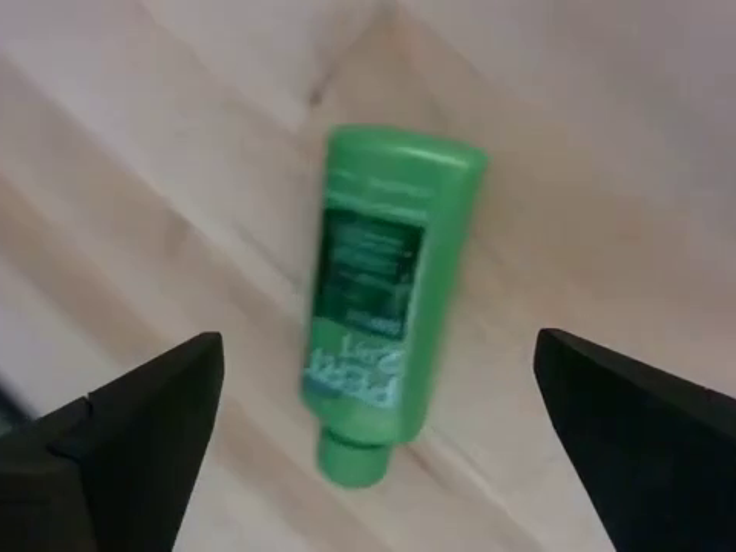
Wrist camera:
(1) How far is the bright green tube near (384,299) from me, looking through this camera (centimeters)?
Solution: ~11.7 cm
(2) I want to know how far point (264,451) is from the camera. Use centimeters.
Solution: ~18.2 cm
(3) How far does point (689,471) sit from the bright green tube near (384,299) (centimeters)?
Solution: ~6.6 cm
